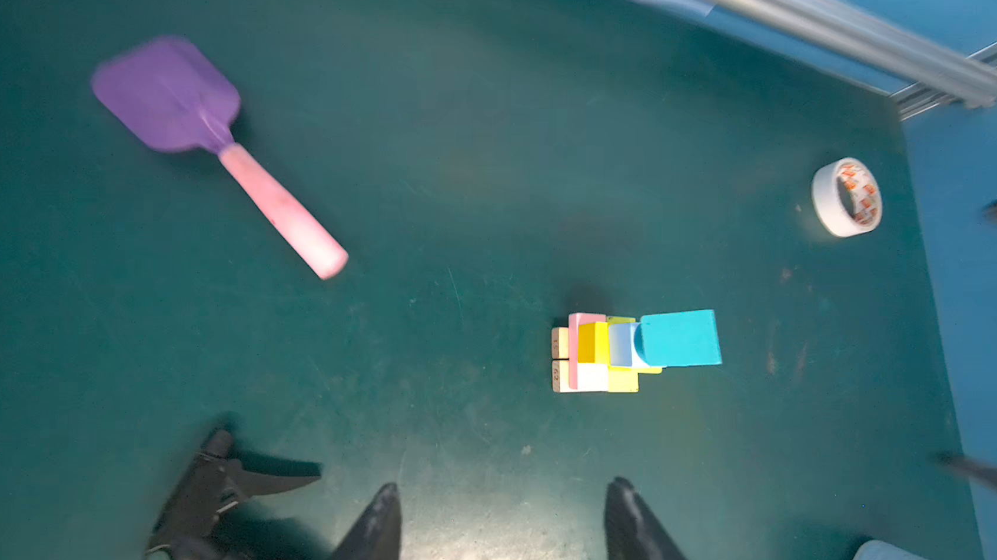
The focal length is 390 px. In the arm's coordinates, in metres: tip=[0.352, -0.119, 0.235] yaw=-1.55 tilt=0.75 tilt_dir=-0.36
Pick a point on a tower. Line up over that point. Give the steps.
Tower: at (618, 351)
Where the gripper would land: (399, 414)
Offset right in the image ≈ 0.149 m
Offset up in the image ≈ 0.042 m
Image right, in the arm's axes = (cos(yaw), sin(yaw)) = (cos(-1.55), sin(-1.55)) = (0.021, -1.000)
Image up, in the arm's axes = (-sin(yaw), cos(yaw)) = (1.000, 0.021)
Move = offset right × image right + offset up × image up = 0.149 × (0.021, -1.000) + 0.042 × (1.000, 0.021) = (0.045, -0.148) m
New position = tip + move = (0.352, -0.119) + (0.045, -0.148) = (0.397, -0.267) m
Length of the move = √(0.045² + (-0.148)²) = 0.155 m
Already lined up (within 0.02 m)? 0.155 ≥ 0.02, so no
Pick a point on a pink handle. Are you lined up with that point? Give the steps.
Pink handle: at (284, 212)
Where the gripper would land: (399, 414)
Offset right in the image ≈ -0.087 m
Offset up in the image ≈ 0.129 m
Image right, in the arm's axes = (cos(yaw), sin(yaw)) = (cos(-1.55), sin(-1.55)) = (0.021, -1.000)
Image up, in the arm's axes = (-sin(yaw), cos(yaw)) = (1.000, 0.021)
Move = offset right × image right + offset up × image up = -0.087 × (0.021, -1.000) + 0.129 × (1.000, 0.021) = (0.127, 0.090) m
New position = tip + move = (0.352, -0.119) + (0.127, 0.090) = (0.479, -0.029) m
Length of the move = √(0.127² + 0.090²) = 0.156 m
Lined up (within 0.02 m)? 0.156 ≥ 0.02, so no
